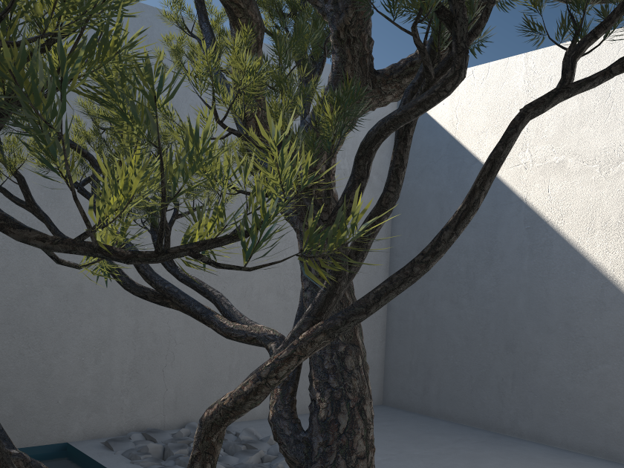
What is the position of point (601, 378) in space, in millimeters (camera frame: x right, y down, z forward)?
(1857, 925, 4138)

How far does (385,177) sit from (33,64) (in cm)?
546

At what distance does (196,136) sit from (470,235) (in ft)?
15.9

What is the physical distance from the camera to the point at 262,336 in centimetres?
155

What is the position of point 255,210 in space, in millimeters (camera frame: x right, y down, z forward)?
(-30, -12, 347)

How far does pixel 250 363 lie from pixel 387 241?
1.68 metres

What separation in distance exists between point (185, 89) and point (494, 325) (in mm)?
2748

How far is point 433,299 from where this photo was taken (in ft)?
17.3

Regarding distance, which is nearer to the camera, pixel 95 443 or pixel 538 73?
pixel 95 443

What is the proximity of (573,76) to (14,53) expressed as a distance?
2.40 ft

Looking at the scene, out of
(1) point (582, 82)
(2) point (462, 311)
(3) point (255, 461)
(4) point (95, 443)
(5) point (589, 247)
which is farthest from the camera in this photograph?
(2) point (462, 311)

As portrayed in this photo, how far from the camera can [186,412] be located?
440 centimetres

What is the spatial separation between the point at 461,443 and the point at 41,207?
3.04 meters

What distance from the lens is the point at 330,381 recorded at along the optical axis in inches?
55.0

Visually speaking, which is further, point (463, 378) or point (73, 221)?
point (463, 378)

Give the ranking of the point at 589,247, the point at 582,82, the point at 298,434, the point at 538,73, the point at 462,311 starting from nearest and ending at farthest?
1. the point at 582,82
2. the point at 298,434
3. the point at 589,247
4. the point at 538,73
5. the point at 462,311

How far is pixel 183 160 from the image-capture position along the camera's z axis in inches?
13.4

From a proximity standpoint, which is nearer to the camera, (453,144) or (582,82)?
(582,82)

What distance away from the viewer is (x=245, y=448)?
3.90 meters

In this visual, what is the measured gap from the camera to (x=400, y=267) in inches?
220

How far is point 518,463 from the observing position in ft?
12.7

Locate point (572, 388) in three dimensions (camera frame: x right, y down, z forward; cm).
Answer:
(173, 102, 428)

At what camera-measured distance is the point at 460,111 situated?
5227 mm
